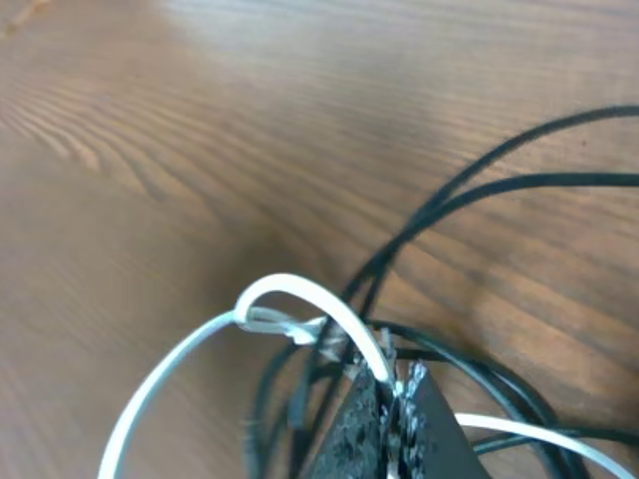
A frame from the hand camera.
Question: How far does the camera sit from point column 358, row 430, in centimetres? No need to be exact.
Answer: I'd estimate 8 centimetres.

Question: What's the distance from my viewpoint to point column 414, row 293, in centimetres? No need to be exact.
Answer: Roughly 23 centimetres from the viewpoint.

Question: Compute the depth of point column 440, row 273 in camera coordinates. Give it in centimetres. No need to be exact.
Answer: The depth is 23 centimetres.

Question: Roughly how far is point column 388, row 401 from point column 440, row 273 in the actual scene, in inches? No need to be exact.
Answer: That's roughly 6 inches.

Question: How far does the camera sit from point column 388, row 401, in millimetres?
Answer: The depth is 85 millimetres.

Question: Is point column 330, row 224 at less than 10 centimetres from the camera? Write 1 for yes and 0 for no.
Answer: 0

